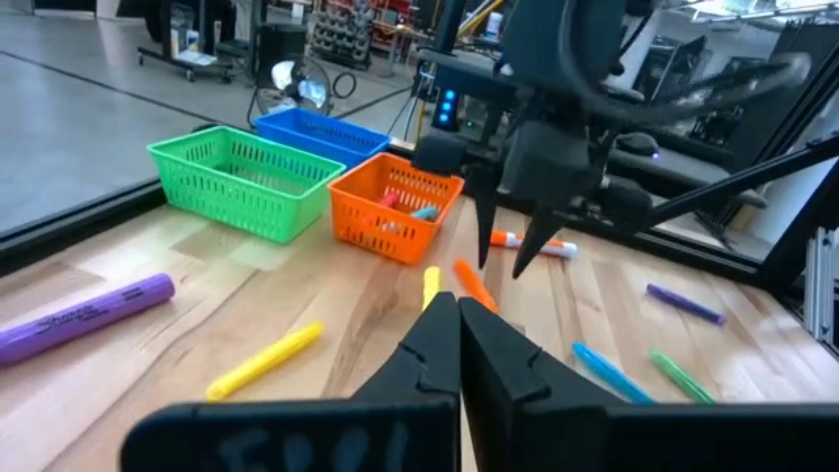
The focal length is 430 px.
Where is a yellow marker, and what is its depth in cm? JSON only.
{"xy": [298, 340], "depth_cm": 28.5}
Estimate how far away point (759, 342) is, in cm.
46.0
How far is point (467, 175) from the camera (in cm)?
33.6
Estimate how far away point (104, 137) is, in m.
2.301
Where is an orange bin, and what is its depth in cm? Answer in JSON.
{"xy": [380, 228], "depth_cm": 40.1}
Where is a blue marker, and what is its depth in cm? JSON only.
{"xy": [590, 358], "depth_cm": 34.9}
